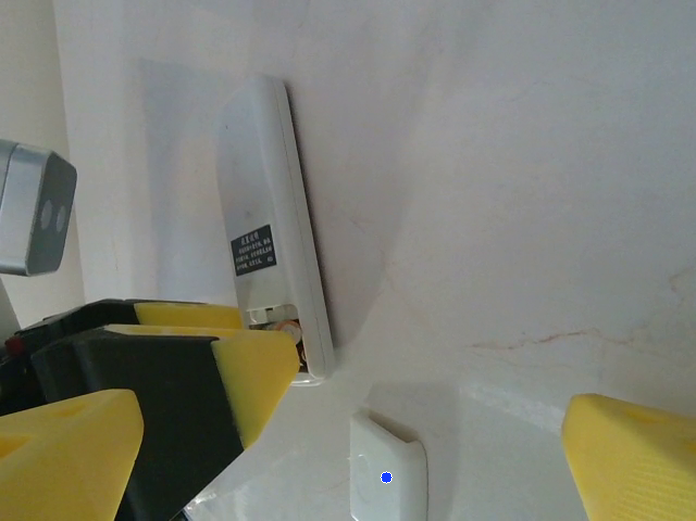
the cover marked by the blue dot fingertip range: 7.9 cm.
